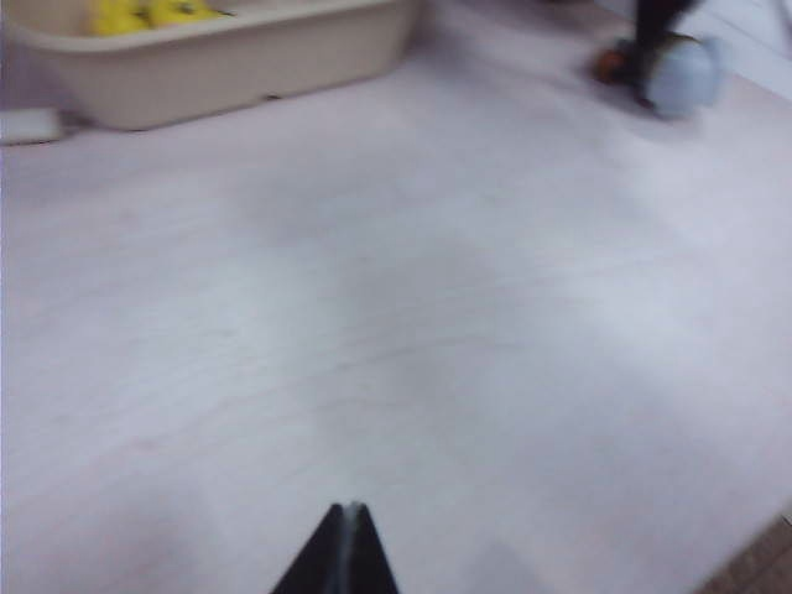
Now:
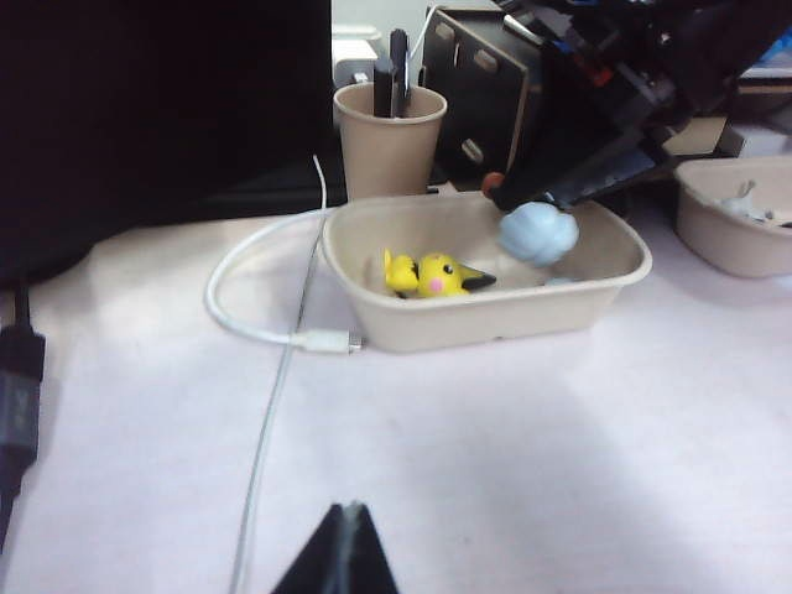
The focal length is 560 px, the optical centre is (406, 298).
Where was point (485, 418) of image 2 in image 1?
[255, 194]
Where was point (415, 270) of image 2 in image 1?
[143, 15]
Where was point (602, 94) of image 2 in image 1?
moved
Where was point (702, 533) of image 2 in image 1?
[506, 277]
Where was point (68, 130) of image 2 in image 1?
out of view
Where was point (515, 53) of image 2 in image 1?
out of view
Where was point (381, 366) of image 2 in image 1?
[111, 150]
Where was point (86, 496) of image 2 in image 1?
out of view
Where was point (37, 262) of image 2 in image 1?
out of view
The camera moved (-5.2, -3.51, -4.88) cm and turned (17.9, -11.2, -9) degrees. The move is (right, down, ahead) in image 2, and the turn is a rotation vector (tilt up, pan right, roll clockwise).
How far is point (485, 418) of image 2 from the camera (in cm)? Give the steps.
In image 1: (255, 194)
Lens distortion: small
Corrected for the turn = (255, 194) rotated by (-17.9, 11.2, 9) degrees = (373, 358)
Disparity in x = 373 − 485 = -112 px
Pixels from centre = 373 − 406 = -33 px
Depth = (focal length × move right − pixels from centre × move ahead) ÷ disparity = (560 × (-5.2) − (-33) × (-4.88)) ÷ (-112) = (-2912 − 161.04) ÷ (-112) = -3073.04 ÷ (-112) = 27.4 cm
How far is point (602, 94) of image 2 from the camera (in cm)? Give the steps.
In image 1: it moved, so can't triangulate
Estimated depth ≈ 25.0 cm
